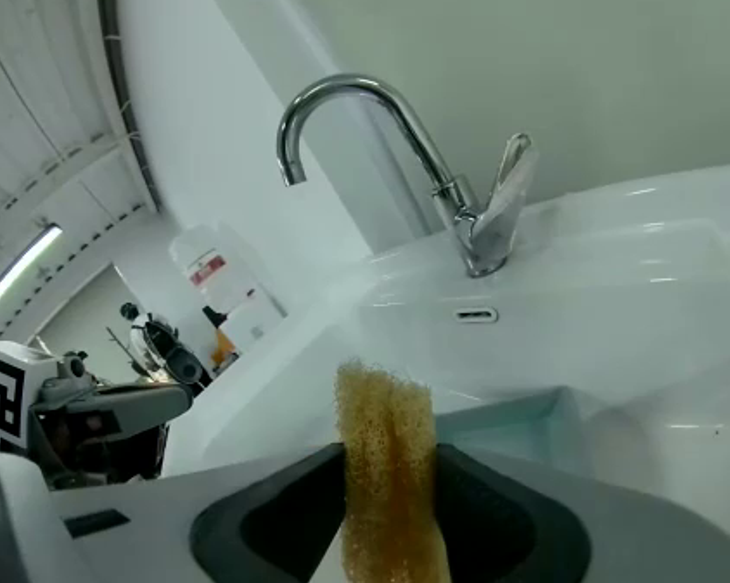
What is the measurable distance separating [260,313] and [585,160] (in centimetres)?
140.5

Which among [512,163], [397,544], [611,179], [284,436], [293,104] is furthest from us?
[284,436]

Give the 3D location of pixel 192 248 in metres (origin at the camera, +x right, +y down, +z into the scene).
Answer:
(-0.884, -0.236, 1.236)

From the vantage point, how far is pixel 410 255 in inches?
16.32

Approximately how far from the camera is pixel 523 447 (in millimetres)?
205

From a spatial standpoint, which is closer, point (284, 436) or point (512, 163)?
point (512, 163)

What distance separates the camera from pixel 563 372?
20.5 cm

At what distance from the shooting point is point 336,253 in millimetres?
615

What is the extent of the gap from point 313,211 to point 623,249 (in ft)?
1.800

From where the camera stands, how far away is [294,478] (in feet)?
0.213

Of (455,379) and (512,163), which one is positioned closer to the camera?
(512,163)

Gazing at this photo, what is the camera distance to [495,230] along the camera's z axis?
0.718 feet

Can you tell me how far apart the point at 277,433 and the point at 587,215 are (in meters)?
0.524

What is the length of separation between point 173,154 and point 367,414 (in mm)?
1809

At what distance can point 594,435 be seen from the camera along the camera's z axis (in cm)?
17.0

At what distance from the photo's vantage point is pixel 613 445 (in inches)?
5.89

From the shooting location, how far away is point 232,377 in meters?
0.518

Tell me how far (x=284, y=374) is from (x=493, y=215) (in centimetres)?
39.5

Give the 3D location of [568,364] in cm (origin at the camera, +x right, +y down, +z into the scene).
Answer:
(19.2, 6.5, 19.9)

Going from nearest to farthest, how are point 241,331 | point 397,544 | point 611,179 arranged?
point 397,544 → point 611,179 → point 241,331

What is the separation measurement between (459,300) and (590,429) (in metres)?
0.192

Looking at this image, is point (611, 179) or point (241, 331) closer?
point (611, 179)

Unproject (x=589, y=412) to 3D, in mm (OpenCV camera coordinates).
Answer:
(220, 115, 187)
